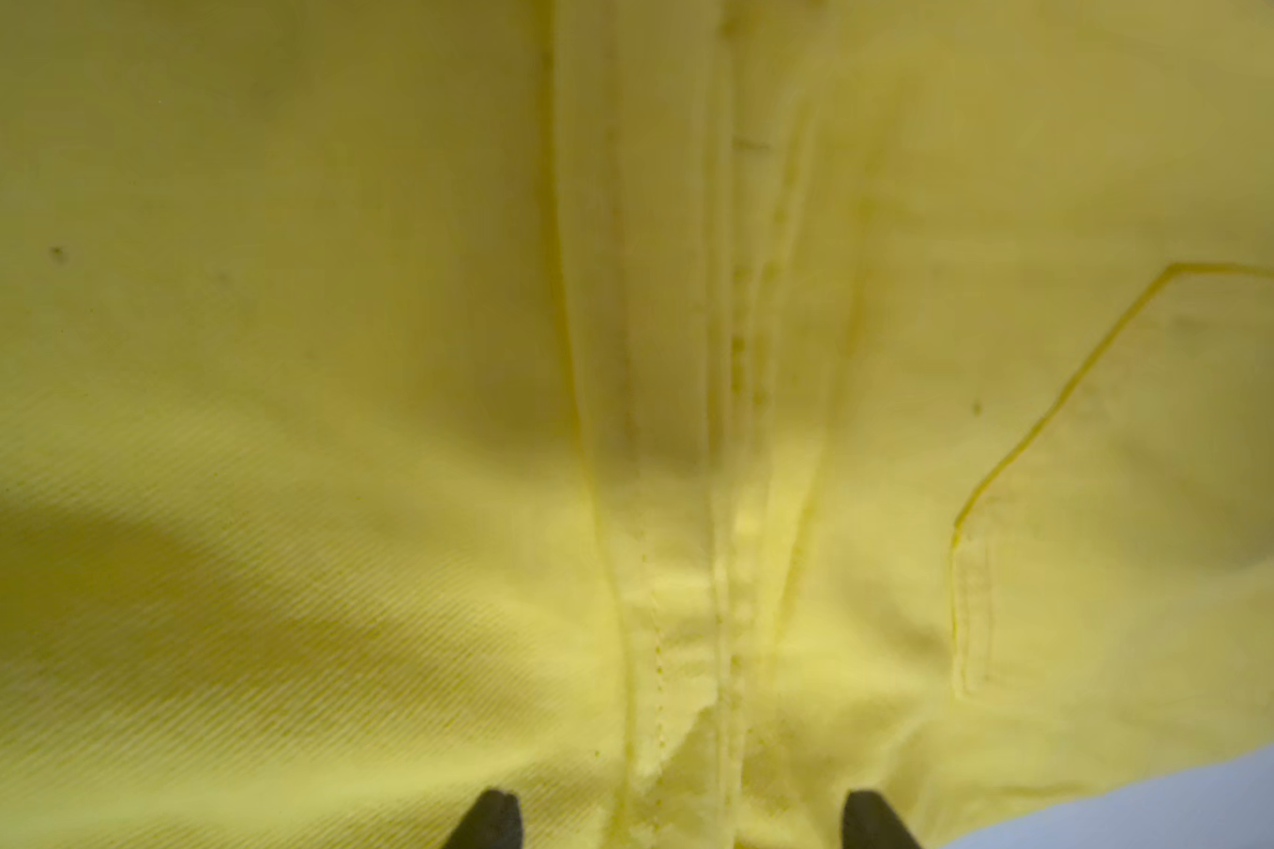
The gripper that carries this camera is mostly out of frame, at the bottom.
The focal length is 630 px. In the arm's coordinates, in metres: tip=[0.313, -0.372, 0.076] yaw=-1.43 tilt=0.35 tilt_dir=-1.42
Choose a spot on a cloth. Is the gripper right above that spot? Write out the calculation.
Cloth: pixel (675, 371)
Spot straight below the gripper: (611, 655)
Gap right in the picture ≈ 0.013 m
Gap up in the picture ≈ 0.055 m
Picture right, in the arm's axes = (cos(yaw), sin(yaw)) = (cos(-1.43), sin(-1.43)) = (0.140, -0.990)
Picture up, in the arm's axes = (-sin(yaw), cos(yaw)) = (0.990, 0.140)
Move = gap right × picture right + gap up × picture up = 0.013 × (0.140, -0.990) + 0.055 × (0.990, 0.140) = (0.056, -0.005) m
Goal = tip + move = (0.313, -0.372) + (0.056, -0.005) = (0.369, -0.377) m
Length of the move = √(0.056² + (-0.005)²) = 0.056 m
Lined up (within 0.02 m)? 0.056 ≥ 0.02, so no
